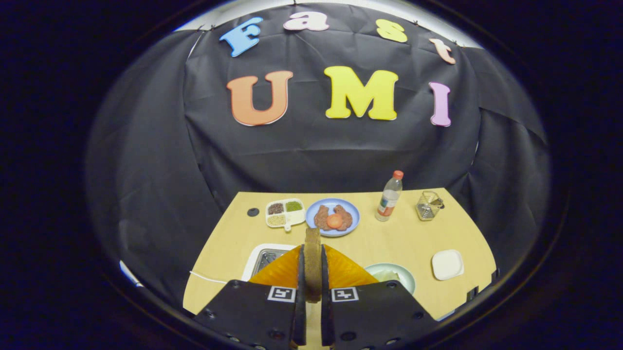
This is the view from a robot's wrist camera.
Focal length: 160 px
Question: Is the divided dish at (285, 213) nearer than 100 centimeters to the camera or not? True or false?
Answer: True

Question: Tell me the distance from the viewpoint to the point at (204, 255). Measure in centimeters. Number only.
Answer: 36.2

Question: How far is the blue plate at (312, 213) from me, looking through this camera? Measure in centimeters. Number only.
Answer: 59.4

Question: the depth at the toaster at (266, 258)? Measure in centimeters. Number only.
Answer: 27.3

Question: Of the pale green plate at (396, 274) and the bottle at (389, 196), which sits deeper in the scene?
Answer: bottle

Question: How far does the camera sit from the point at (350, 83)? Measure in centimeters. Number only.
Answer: 58.5

